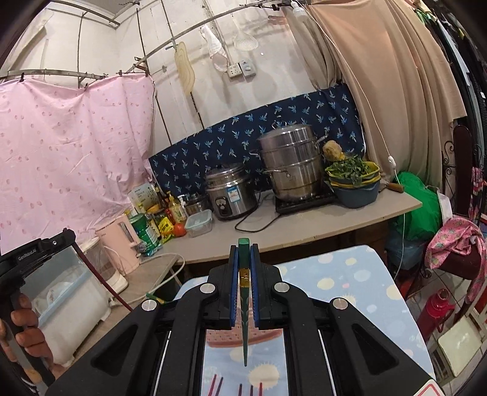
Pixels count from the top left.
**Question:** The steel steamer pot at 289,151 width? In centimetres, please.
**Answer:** That'd be about 25.8cm.

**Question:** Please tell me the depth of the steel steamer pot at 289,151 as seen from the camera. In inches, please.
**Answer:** The steel steamer pot at 289,151 sits about 29.0in away.

